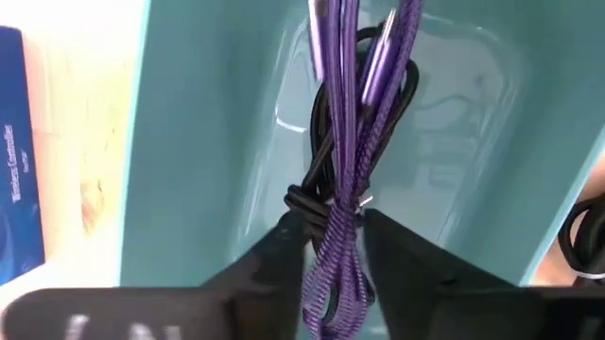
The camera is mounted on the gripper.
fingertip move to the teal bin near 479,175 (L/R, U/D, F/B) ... 79 millimeters right, 1 millimeter up, 49 millimeters forward
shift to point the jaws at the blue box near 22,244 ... 215 millimeters left, 68 millimeters down
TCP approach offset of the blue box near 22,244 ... 92 millimeters
